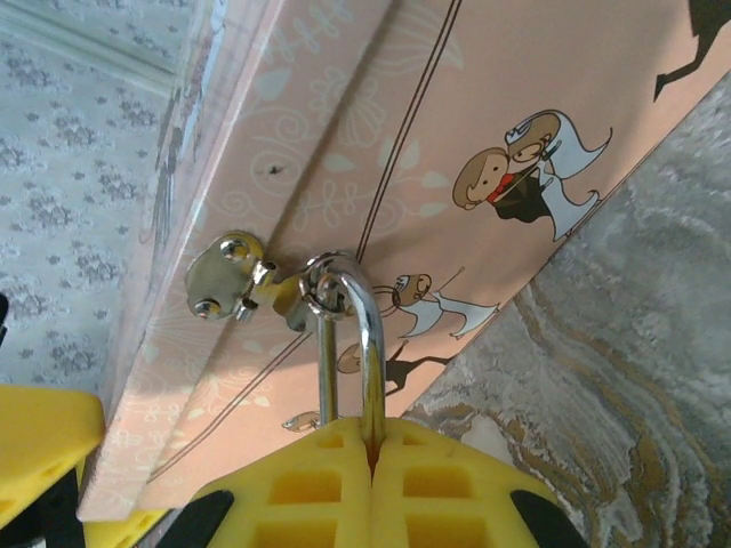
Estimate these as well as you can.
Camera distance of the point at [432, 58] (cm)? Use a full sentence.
The estimated depth of the point at [432, 58] from the camera is 7.0 centimetres.

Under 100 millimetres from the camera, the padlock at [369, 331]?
Yes.

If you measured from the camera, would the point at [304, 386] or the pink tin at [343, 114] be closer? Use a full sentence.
Of the two, the point at [304, 386] and the pink tin at [343, 114], the one nearest the camera is the pink tin at [343, 114].

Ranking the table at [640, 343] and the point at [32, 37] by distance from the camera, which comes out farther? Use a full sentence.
Between the table at [640, 343] and the point at [32, 37], the object deeper in the scene is the point at [32, 37].

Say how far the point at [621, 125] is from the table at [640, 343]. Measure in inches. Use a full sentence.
The distance separating the point at [621, 125] and the table at [640, 343] is roughly 1.8 inches.

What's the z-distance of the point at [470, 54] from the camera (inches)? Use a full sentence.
The camera is separated from the point at [470, 54] by 2.8 inches.

